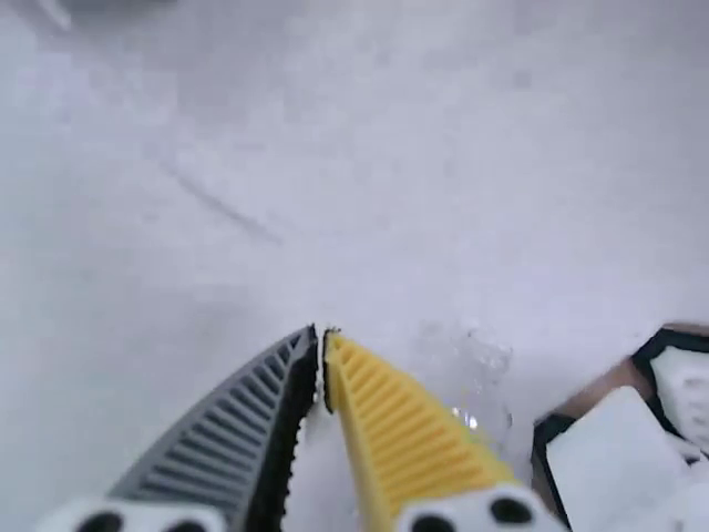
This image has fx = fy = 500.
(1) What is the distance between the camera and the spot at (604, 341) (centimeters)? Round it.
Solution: 19 cm.
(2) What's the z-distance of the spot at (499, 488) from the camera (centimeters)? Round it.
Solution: 8 cm.
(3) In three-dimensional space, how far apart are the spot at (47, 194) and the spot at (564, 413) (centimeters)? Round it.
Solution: 22 cm.
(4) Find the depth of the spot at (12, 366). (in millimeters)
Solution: 233 mm.
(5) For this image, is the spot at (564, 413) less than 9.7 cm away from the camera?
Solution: Nope.
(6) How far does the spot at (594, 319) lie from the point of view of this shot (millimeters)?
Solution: 188 mm.
